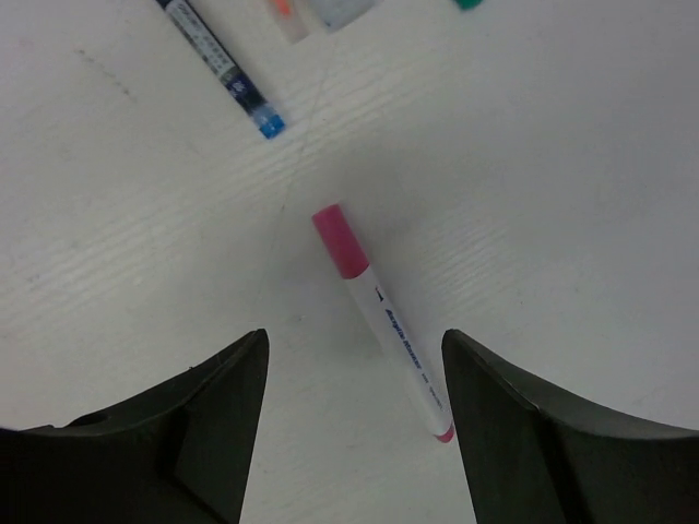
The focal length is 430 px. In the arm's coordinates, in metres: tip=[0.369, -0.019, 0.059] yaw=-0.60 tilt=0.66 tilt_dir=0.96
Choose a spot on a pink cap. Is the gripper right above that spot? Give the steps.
Pink cap: at (341, 242)
Going straight down, the gripper lands at: (354, 290)
Offset right in the image ≈ -0.006 m
Offset up in the image ≈ 0.021 m
Image right, in the arm's axes = (cos(yaw), sin(yaw)) = (cos(-0.60), sin(-0.60)) = (0.825, -0.565)
Image up, in the arm's axes = (-sin(yaw), cos(yaw)) = (0.565, 0.825)
Move = offset right × image right + offset up × image up = -0.006 × (0.825, -0.565) + 0.021 × (0.565, 0.825) = (0.007, 0.021) m
Goal = tip + move = (0.369, -0.019) + (0.007, 0.021) = (0.376, 0.002) m
Distance to move = √(0.007² + 0.021²) = 0.022 m
Lined up (within 0.02 m)? 0.022 ≥ 0.02, so no
